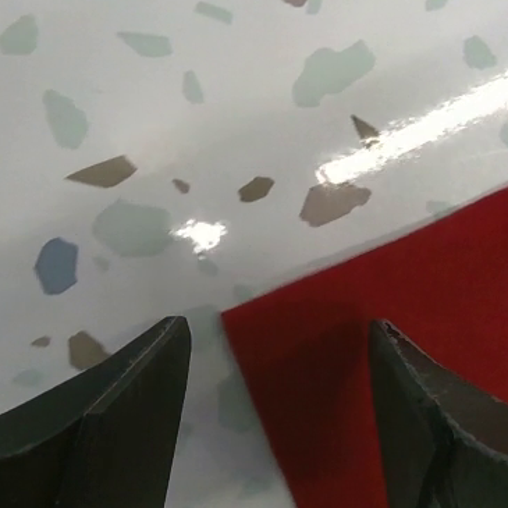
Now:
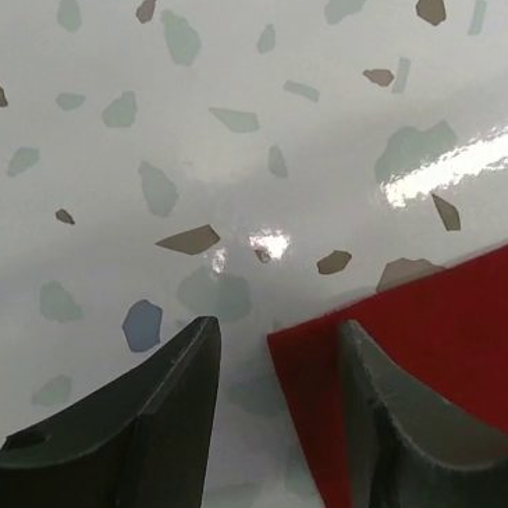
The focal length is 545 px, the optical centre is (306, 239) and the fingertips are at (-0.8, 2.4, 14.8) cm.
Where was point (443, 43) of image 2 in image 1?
out of view
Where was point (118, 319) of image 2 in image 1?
[30, 260]
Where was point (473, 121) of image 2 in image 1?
[390, 42]
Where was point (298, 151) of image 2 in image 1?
[214, 75]
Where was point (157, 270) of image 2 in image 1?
[70, 206]
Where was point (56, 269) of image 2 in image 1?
out of view
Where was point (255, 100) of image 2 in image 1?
[166, 24]
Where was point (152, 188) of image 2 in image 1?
[59, 119]
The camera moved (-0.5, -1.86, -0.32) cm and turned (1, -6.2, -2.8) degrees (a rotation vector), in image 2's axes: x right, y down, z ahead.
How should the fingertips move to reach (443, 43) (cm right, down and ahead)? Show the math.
Match in image 1: out of view, so can't triangulate
Depth ≈ 15.7 cm
Right of the camera = (x - centre x) × depth / focal length = (443 - 306) × 15.7 / 545 = 3.9 cm
Down from the camera = (y - centre y) × depth / focal length = (43 - 239) × 15.7 / 545 = -5.6 cm
Offset = (right, down, depth) - fingertips = (3.9, -5.6, 15.7) - (-0.8, 2.4, 14.8) = (4.7, -8.0, 0.9) cm
If I closed now, would that point be between the fingertips? no
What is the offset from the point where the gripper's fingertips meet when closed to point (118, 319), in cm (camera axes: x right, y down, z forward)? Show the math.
Match in image 1: (30, 260)
Lens distortion: small
Without the rotation = (30, 260) rotated by (-1, 6.2, 2.8) degrees = (99, 257)
Disparity in y = 257 - 319 = -62 px
Pixels from centre = 257 - 239 = 18 px
Depth = (focal length × move down - pixels from centre × move ahead) / disparity = (545 × (-1.86) - 18 × (-0.32)) / (-62) = (-1013.7 - (-5.76)) / (-62) = -1007.94 / (-62) = 16.3 cm
Right of the camera = (x - centre x) × depth / focal length = (118 - 306) × 16.3 / 545 = -5.6 cm
Down from the camera = (y - centre y) × depth / focal length = (319 - 239) × 16.3 / 545 = 2.4 cm
Offset = (right, down, depth) - fingertips = (-5.6, 2.4, 16.3) - (-0.8, 2.4, 14.8) = (-4.8, 0.0, 1.5) cm
If I closed now, would that point be between the fingertips? maybe
